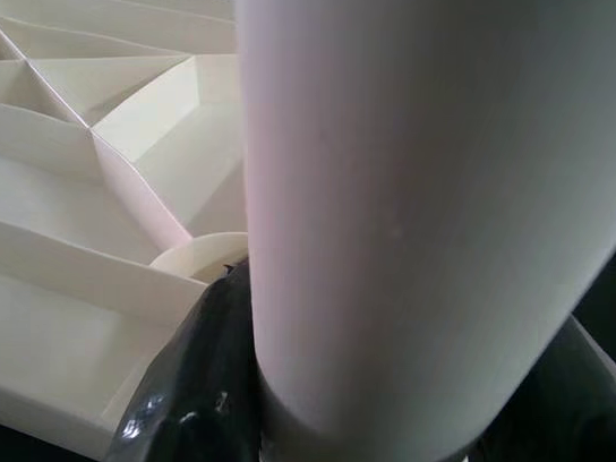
Find the real distance, not the image one, between the surface at <168, 379> and the surface at <482, 445>. A rough figure will do.
4 cm

For this image, determine the depth of the surface at <267, 403>. A rough figure will do.
6 cm

Does the surface at <168, 379> fall at a range of less than 11 cm from the camera?
yep

Let me know the depth of the surface at <361, 135>. A rough figure will do.
5 cm

does the camera sit more than 2.8 cm from the surface at <396, 102>
yep

Out of the surface at <482, 445> and the surface at <573, 58>, which one is the farther away?
the surface at <482, 445>

Estimate depth: the surface at <604, 27>. A rough figure will do.
4 cm

